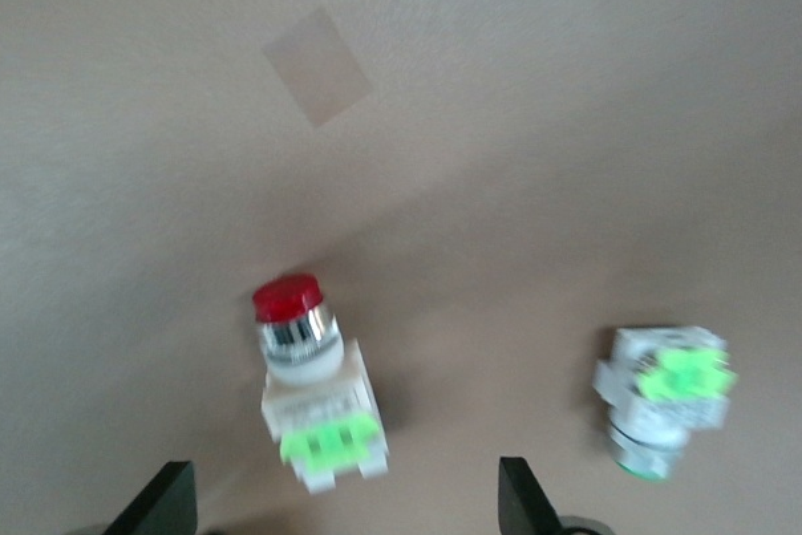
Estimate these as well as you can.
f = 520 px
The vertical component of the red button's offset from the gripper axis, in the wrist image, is 0.05 metres up.
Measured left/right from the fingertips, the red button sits 0.02 metres to the left.
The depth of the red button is 0.17 metres.
